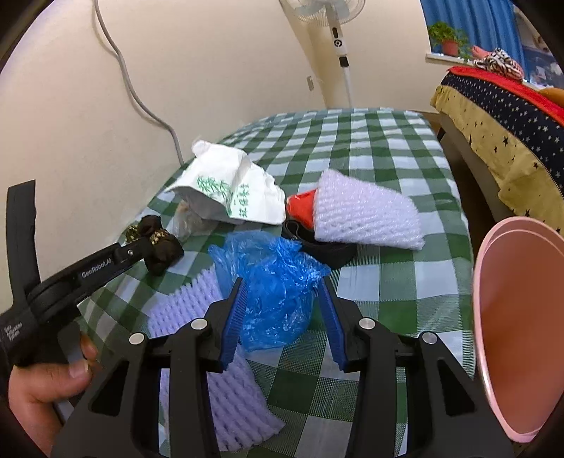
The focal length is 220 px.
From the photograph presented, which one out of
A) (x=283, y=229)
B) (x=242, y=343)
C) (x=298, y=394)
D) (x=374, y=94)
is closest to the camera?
(x=298, y=394)

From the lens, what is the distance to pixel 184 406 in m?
0.039

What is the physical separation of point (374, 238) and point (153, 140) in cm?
41.2

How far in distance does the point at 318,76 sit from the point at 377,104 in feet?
1.425

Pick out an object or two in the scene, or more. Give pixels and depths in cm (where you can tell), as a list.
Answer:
- white foam net [363, 211]
- pink bin [522, 317]
- blue plastic film [275, 282]
- lavender foam net [226, 373]
- white bag [229, 187]: 21.2 cm
- green-and-white checked tabletop [388, 148]: 27.0 cm

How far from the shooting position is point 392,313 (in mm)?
124

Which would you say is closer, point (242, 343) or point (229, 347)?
point (229, 347)

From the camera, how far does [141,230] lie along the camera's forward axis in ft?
0.718

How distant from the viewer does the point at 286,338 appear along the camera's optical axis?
0.417 feet

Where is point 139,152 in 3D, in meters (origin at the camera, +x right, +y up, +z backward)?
(-0.263, 0.146, -0.317)

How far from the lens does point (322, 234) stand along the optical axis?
0.149 metres

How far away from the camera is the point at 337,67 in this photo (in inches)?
42.62

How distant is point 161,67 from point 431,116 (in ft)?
4.994

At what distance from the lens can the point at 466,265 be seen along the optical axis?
4.72 inches

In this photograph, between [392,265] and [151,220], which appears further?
[151,220]

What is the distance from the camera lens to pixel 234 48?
18.54 inches

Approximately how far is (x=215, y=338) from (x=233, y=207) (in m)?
0.166

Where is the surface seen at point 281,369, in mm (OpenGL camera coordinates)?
(0, -90, -121)
